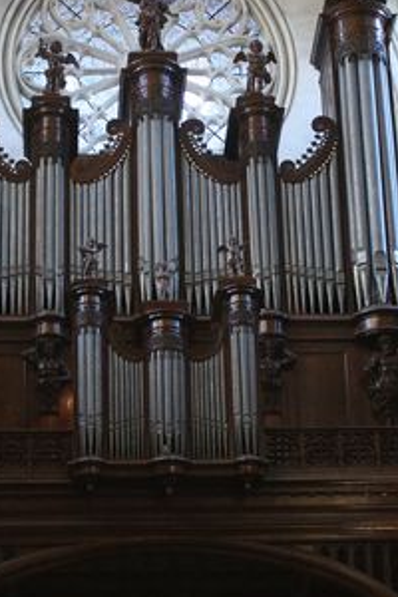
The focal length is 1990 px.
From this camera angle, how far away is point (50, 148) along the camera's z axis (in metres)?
20.0

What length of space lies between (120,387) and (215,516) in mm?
1484

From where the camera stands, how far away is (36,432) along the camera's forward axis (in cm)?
1796

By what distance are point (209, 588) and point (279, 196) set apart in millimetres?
4030

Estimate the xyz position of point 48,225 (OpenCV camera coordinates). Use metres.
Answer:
(-1.48, -0.72, 19.62)

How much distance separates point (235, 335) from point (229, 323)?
0.13m

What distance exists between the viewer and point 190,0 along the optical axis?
24.6 metres

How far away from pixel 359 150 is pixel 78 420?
4403mm

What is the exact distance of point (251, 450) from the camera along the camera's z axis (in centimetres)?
1776

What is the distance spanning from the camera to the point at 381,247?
1953 cm

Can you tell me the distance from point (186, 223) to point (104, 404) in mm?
2619

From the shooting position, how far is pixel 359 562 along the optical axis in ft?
58.7

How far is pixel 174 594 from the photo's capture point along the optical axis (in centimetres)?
2077

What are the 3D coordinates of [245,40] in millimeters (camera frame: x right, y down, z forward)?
(570, -3145, 24285)

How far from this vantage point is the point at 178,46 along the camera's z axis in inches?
962

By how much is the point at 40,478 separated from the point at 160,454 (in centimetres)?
109

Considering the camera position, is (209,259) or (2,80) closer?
(209,259)

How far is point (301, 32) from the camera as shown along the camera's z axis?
2405 cm

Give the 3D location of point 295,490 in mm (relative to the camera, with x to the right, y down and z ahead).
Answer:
(867, 1727, 17888)
